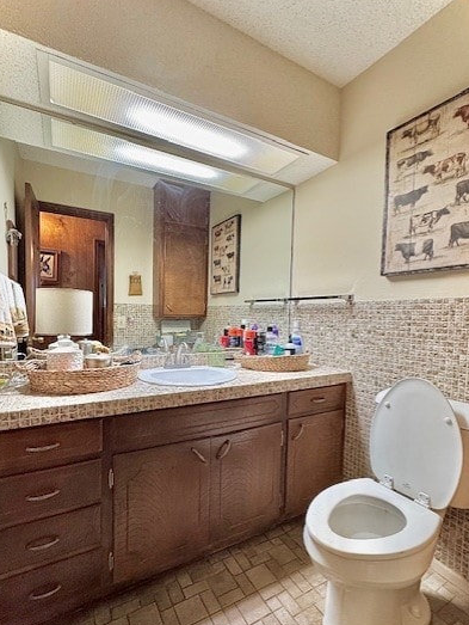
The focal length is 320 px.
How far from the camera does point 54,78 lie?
1378 millimetres

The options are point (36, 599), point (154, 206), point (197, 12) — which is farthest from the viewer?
point (154, 206)

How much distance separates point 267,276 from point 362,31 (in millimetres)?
1342

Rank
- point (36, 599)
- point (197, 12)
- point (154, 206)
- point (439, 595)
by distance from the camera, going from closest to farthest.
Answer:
point (36, 599), point (439, 595), point (197, 12), point (154, 206)

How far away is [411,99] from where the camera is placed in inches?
63.2

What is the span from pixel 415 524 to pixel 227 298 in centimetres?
159

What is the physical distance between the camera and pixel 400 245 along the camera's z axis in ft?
5.23

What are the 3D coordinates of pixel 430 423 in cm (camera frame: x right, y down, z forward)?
(76, 43, 120)

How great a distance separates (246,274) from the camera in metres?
2.29

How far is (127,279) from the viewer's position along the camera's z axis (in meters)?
1.84

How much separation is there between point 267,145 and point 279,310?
1022 mm

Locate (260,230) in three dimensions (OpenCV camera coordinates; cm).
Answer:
(19, -57, 231)

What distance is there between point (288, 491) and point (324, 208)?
1.68 metres

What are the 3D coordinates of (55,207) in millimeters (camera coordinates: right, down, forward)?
(-893, -516, 1673)

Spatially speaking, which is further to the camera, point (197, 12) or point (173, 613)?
point (197, 12)

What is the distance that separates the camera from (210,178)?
82.6 inches

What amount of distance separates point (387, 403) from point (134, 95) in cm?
172

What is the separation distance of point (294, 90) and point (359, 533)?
7.09 ft

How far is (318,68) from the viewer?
6.06 feet

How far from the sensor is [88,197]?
176 cm

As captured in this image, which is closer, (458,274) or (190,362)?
(458,274)

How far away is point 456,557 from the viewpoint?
1.31m

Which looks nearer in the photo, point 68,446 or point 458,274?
point 68,446
